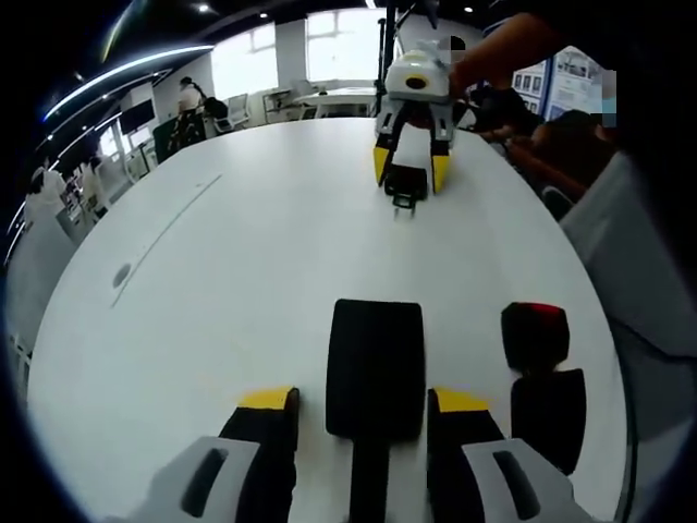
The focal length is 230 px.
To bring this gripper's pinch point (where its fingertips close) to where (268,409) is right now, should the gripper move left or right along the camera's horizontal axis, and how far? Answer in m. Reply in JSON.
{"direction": "left", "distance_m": 0.041}

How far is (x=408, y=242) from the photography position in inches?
8.12

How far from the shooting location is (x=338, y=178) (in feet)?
0.970

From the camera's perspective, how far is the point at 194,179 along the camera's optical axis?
361 mm

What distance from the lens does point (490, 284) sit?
0.174 meters

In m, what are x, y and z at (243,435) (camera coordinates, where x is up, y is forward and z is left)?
(-0.054, 0.060, 0.040)

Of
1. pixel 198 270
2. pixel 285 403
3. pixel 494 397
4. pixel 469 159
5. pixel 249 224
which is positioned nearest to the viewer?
pixel 285 403

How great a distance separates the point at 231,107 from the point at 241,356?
4462 mm

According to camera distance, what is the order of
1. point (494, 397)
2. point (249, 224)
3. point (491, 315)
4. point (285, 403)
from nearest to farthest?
point (285, 403) → point (494, 397) → point (491, 315) → point (249, 224)

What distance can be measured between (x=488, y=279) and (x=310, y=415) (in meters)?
0.172

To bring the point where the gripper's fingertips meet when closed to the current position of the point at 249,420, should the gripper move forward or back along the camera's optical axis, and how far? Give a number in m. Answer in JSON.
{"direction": "back", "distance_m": 0.045}

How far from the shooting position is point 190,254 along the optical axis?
207mm

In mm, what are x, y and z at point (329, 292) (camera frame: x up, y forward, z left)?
(-9, 171, 22)

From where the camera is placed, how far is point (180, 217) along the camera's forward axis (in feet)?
0.863

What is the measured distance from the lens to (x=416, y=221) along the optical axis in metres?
0.227

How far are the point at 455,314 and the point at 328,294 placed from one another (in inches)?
3.75

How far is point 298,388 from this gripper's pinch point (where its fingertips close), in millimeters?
41

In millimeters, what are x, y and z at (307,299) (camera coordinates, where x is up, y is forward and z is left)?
(-14, 168, 38)

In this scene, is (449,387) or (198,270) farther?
(198,270)

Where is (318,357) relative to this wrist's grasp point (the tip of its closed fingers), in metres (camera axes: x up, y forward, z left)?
(0.010, 0.023, 0.029)

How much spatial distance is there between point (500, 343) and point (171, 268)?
0.319 m

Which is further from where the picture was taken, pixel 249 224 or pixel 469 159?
pixel 469 159

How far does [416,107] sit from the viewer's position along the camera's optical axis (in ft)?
0.795

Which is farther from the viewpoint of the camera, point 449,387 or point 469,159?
point 469,159

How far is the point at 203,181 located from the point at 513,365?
52.4 centimetres

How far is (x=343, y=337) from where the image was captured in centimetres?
11.0

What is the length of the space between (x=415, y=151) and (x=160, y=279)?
443mm
